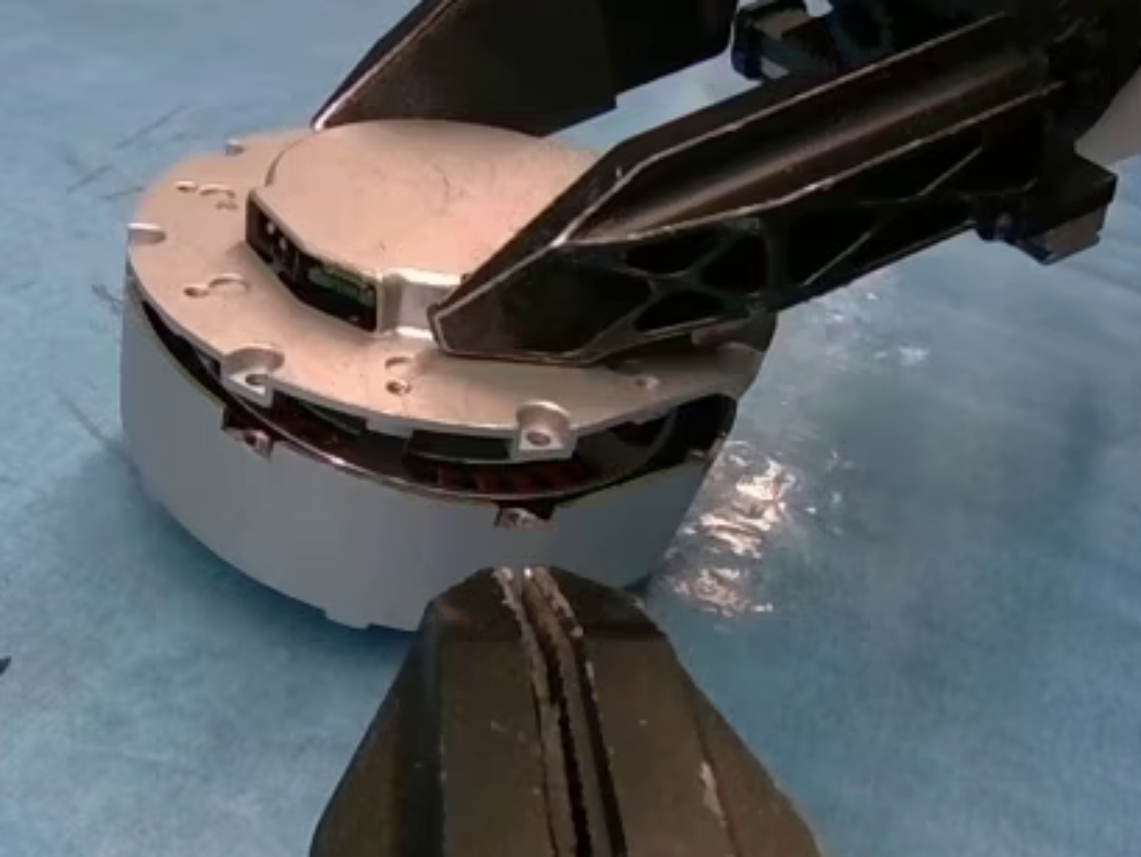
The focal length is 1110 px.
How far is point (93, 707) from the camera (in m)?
0.143
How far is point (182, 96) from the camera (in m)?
0.319
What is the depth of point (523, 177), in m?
0.159
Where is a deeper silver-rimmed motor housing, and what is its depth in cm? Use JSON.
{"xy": [352, 464], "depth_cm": 13.3}
